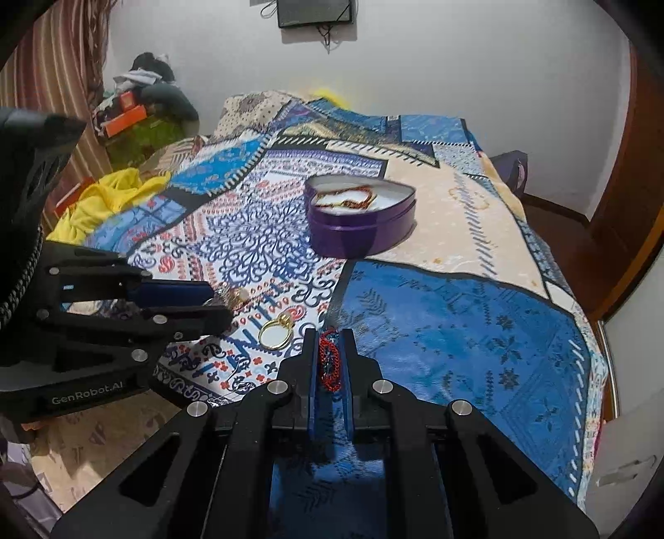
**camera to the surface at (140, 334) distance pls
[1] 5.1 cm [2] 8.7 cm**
[2] 8.7 cm

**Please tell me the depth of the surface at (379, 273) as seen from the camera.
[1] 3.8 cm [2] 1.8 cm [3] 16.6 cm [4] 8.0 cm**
[3] 16.6 cm

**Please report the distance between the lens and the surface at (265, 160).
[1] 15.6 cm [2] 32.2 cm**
[2] 32.2 cm

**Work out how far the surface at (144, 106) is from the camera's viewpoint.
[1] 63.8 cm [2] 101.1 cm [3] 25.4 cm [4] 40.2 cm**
[2] 101.1 cm

